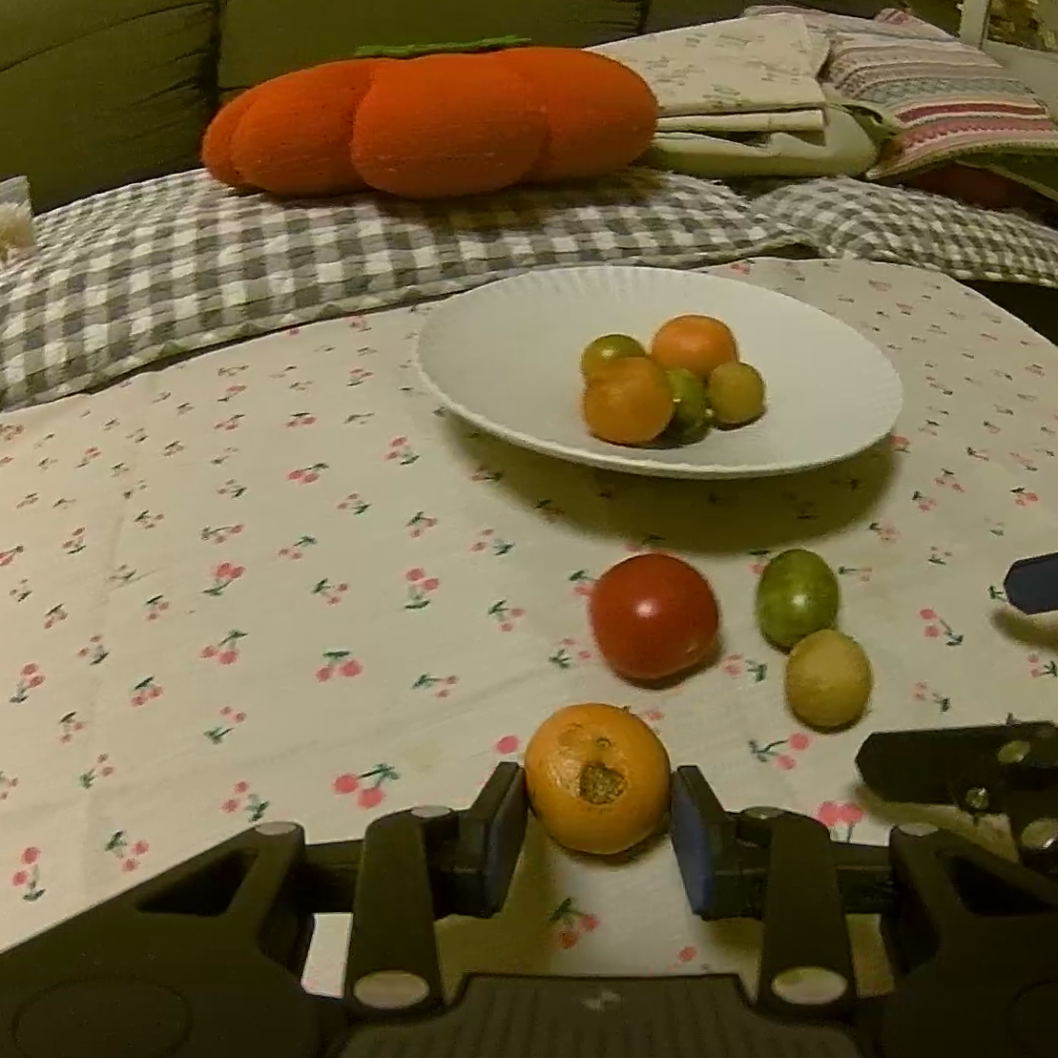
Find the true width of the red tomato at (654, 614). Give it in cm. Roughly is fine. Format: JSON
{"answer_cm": 4}
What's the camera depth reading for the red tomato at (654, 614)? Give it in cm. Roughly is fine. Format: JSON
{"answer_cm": 19}
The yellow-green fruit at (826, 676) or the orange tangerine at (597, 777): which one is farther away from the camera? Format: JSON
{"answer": "yellow-green fruit"}
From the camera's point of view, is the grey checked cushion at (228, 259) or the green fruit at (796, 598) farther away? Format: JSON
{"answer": "grey checked cushion"}
